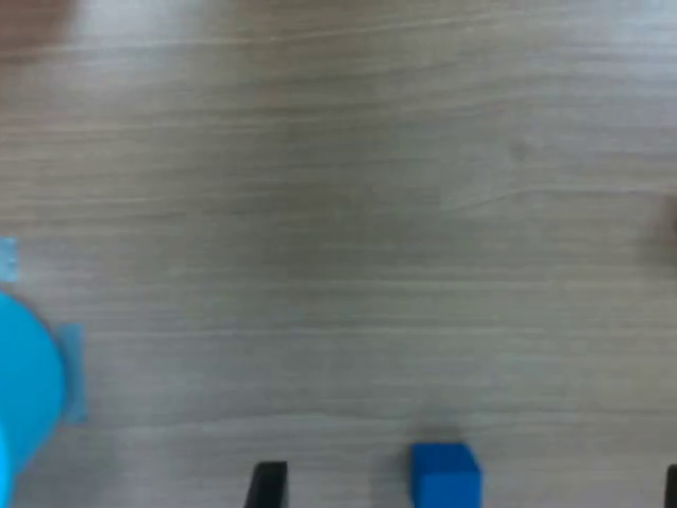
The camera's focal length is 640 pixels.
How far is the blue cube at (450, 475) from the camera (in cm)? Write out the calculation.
Actual size ≈ 2.9 cm
Opposite edges: (412, 475), (480, 475)
Size in pixels = 480 - 412 = 68 px
Distance = focal length · actual size / size in pixels = 640 · 2.9 / 68 = 27.3 cm
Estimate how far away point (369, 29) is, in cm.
25.2
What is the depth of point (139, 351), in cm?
27.3
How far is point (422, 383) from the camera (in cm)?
28.2
